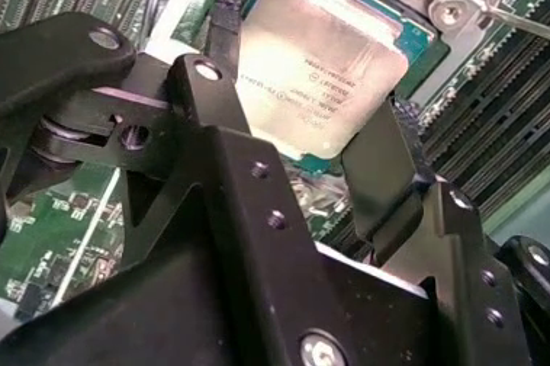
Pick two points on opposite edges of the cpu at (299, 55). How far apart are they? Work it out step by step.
Real size ≈ 4.1 cm
Opposite edges: (242, 21), (379, 102)
Size in pixels = √((379 − 242)² + (102 − 21)²) = 159 px
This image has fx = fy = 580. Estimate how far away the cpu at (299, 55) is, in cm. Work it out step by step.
Distance from the camera = focal length × real size ÷ size in pixels = 580 × 4.1 ÷ 159 = 15.0 cm
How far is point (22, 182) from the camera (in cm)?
9.7
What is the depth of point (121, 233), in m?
0.196
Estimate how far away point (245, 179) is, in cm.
8.2
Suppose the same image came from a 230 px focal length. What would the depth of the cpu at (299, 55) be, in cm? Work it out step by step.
Distance from the camera = focal length × real size ÷ size in pixels = 230 × 4.1 ÷ 159 = 5.9 cm
